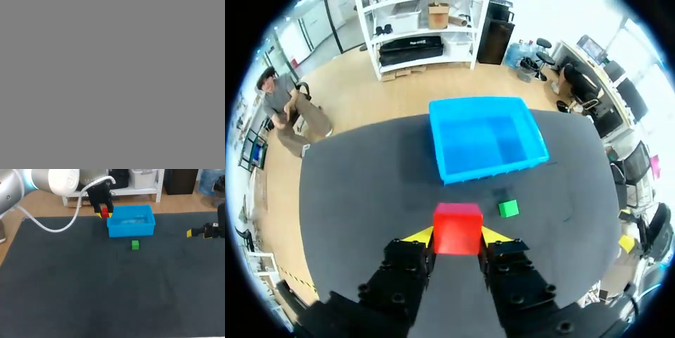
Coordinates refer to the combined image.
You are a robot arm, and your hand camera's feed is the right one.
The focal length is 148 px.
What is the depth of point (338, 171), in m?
0.283
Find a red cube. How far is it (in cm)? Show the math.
Location: (457, 227)
Opposite edges: (433, 229), (482, 229)
Size in the image = 482 − 433 = 49 px
Real size ≈ 3.3 cm
Depth = focal length × real size ÷ size in the image = 148 × 3.3 ÷ 49 = 10.0 cm
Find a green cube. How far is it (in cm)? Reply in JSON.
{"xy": [507, 207], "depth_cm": 27.2}
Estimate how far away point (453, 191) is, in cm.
30.2
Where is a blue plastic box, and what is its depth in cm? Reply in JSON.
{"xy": [487, 169], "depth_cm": 24.4}
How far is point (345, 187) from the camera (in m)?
0.275
